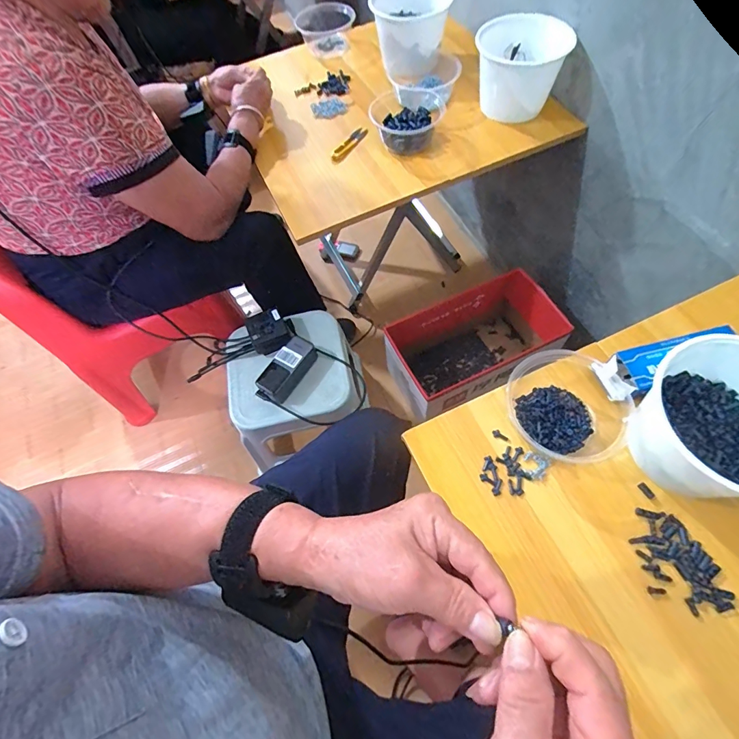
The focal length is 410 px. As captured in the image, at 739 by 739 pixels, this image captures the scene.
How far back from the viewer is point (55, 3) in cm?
68.9

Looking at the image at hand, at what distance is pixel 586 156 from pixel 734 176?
0.952 feet

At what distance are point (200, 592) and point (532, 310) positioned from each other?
2.955 ft

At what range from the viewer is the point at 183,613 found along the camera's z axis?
11.89 inches

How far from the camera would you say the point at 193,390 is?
1164 mm

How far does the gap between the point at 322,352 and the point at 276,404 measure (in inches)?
5.79

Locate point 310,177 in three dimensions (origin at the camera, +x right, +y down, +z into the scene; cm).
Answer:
(-11.0, -36.2, 77.3)

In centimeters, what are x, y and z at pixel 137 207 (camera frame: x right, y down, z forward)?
(-41.6, -29.1, 74.1)

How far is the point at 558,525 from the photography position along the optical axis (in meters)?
0.452

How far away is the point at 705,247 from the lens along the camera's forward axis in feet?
2.163

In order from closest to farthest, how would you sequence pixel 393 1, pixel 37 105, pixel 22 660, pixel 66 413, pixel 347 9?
pixel 22 660 → pixel 37 105 → pixel 393 1 → pixel 347 9 → pixel 66 413

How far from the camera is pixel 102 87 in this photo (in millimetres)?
632

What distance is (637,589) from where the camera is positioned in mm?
415

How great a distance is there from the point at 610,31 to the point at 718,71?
195 mm

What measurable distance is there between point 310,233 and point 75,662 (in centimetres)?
64.6

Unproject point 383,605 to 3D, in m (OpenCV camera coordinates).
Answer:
(0.008, 0.133, 0.229)

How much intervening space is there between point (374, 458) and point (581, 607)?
0.279 meters

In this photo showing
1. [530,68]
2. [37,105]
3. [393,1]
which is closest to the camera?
[37,105]

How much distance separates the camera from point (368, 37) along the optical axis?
3.202 ft

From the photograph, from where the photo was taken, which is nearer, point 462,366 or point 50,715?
point 50,715

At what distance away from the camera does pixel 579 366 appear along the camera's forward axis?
0.526m

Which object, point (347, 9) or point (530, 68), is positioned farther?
point (347, 9)

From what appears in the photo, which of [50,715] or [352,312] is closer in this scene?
[50,715]
